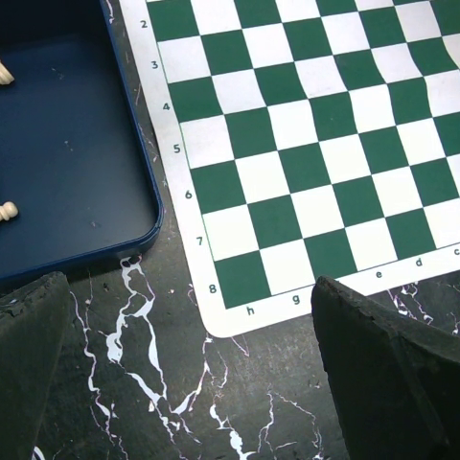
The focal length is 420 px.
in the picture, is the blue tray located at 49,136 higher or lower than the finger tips higher
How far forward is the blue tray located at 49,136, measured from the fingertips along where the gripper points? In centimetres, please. 17.6
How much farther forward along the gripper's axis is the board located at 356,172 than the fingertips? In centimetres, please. 17.7
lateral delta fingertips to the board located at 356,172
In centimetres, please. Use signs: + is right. 13.6
